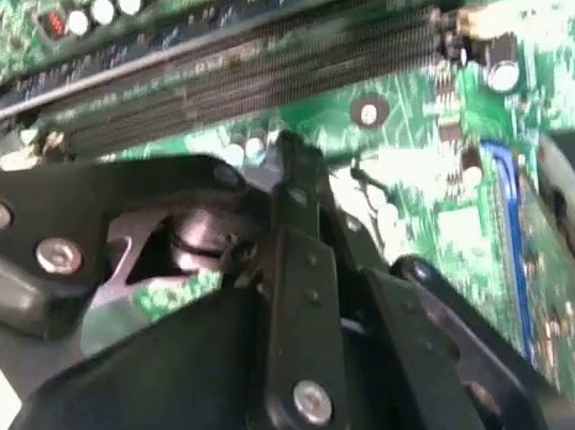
Point (189, 271) has a depth from the camera of 4.4 inches.
As far as I can tell, point (301, 263) is 3.6 inches from the camera.
A straight line from point (68, 365) to point (239, 377) would be 1.0 inches long.
The camera is separated from point (47, 104) by 6.3 inches.
